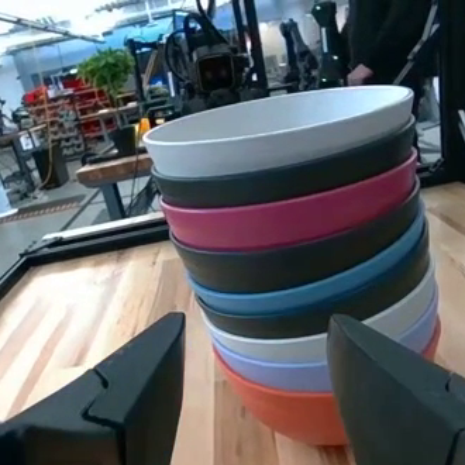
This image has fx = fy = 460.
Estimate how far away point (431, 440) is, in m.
0.06
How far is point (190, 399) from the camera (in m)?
0.38
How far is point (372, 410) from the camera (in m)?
0.08
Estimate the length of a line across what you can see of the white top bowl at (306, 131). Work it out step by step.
Actual size ≈ 12.6 cm
Edge pixels: (151, 156), (410, 105)
Size in pixels = √((410 − 151)² + (156 − 105)²) = 264 px
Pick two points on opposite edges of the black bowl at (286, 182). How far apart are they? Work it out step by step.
Actual size ≈ 12.5 cm
Edge pixels: (162, 194), (411, 147)
Size in pixels = √((411 − 162)² + (194 − 147)²) = 253 px
